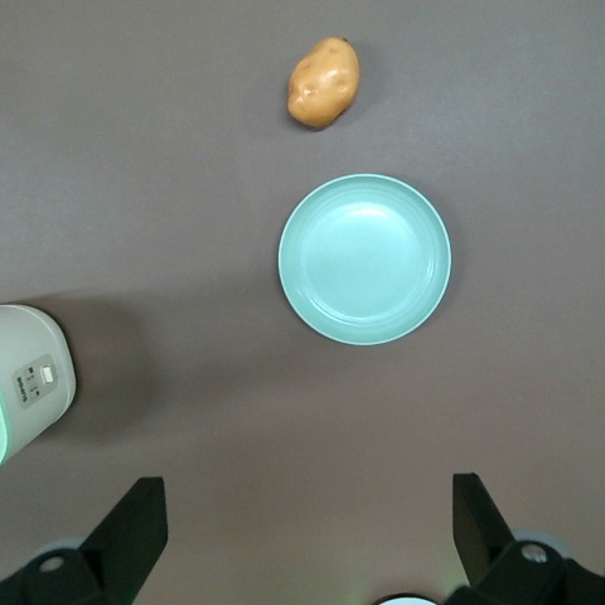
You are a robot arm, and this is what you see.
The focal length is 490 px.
<question>If held right in front of the wrist camera, which would block more of the view, the potato or the plate at pixel (366, 248)?</question>
<answer>the plate</answer>
<question>Would it be a mistake to say the plate at pixel (366, 248) is bigger than the potato?</question>
<answer>no</answer>
